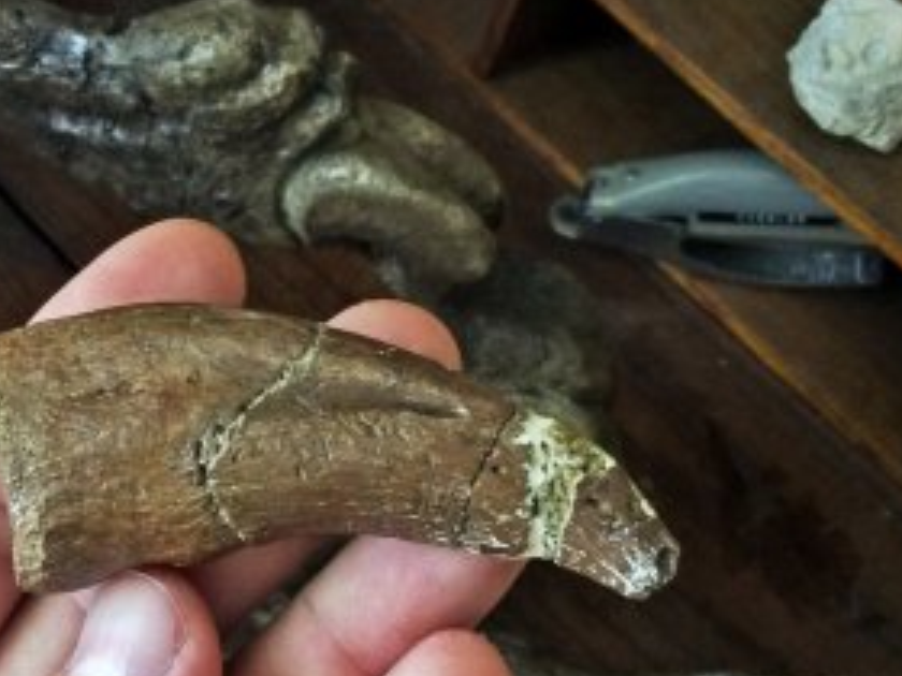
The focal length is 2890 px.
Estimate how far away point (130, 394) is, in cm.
75.0
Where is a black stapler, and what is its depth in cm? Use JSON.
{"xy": [719, 220], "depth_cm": 101.9}
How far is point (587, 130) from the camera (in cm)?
106.0
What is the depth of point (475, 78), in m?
1.070
